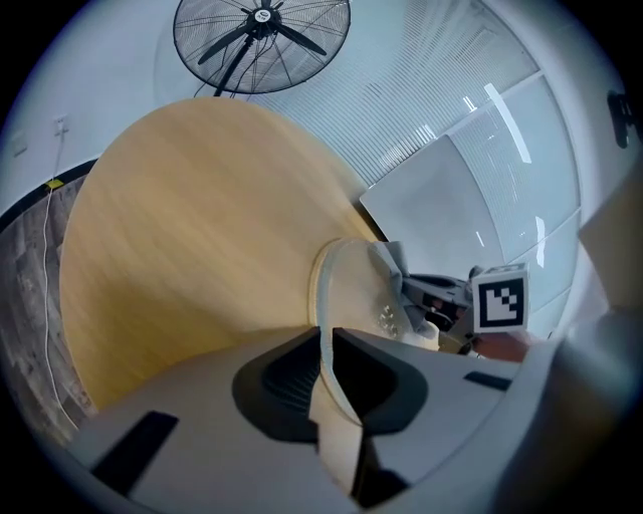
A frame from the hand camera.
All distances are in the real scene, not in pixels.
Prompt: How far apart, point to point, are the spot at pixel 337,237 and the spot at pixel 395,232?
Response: Just about 19.5 centimeters.

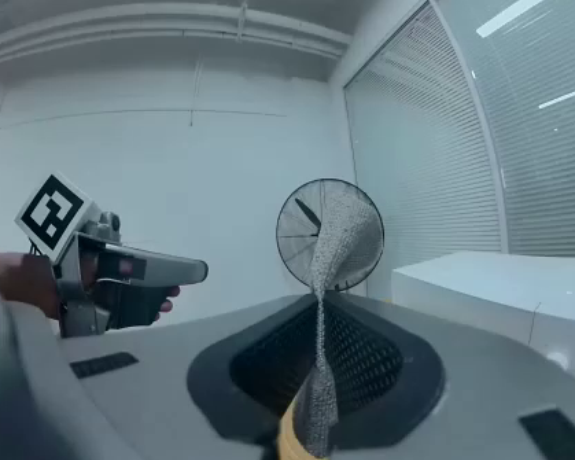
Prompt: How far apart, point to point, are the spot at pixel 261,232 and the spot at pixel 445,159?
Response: Just about 134.8 centimeters.

